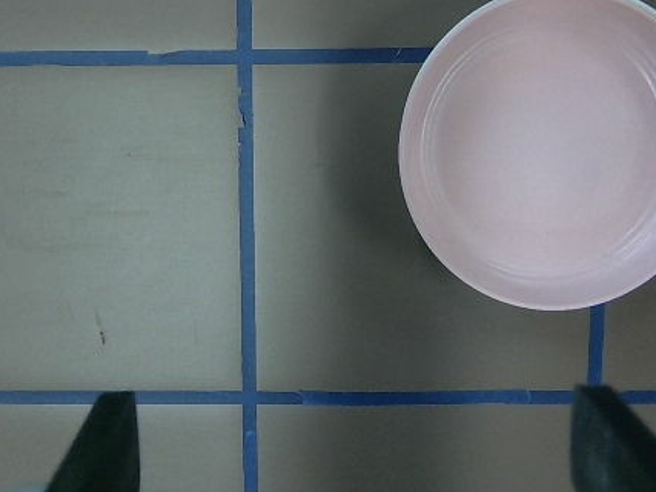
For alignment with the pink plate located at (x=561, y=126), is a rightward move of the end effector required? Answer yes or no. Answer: Yes
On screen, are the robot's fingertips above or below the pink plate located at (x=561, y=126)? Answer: Below
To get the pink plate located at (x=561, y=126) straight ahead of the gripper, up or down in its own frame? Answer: Up
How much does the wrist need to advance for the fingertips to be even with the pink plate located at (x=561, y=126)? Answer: 31.7 cm
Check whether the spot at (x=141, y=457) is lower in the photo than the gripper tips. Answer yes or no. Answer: Yes
